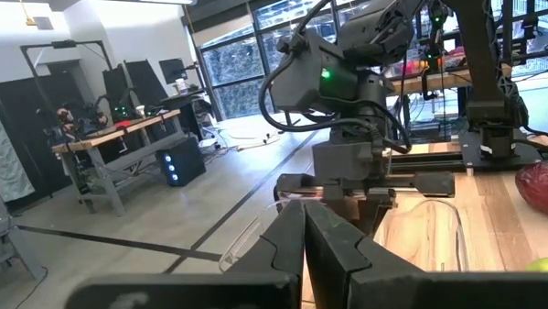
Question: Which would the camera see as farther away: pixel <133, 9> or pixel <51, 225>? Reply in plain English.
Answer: Pixel <133, 9> is farther.

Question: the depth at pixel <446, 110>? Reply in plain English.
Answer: 2.82 m, roughly.

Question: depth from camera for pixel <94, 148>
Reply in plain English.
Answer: Estimated at 3.06 m.

